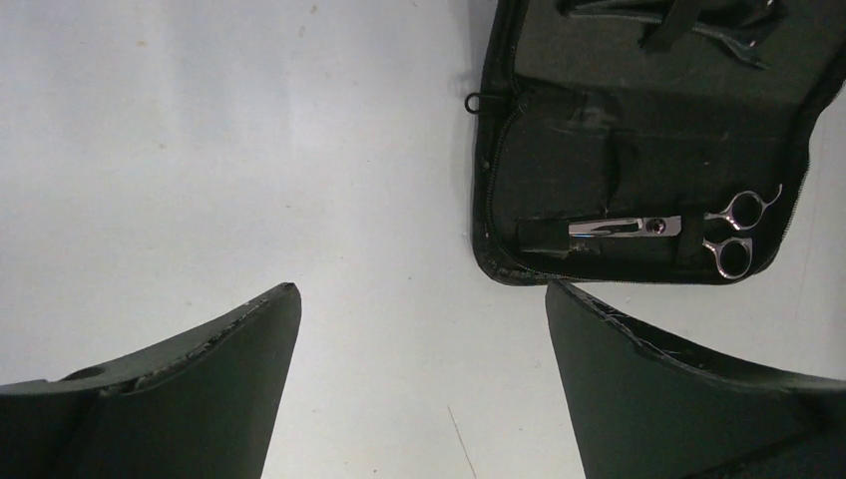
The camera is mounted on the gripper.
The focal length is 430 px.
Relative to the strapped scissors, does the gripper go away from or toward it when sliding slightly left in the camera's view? away from
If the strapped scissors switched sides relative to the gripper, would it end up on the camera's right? no
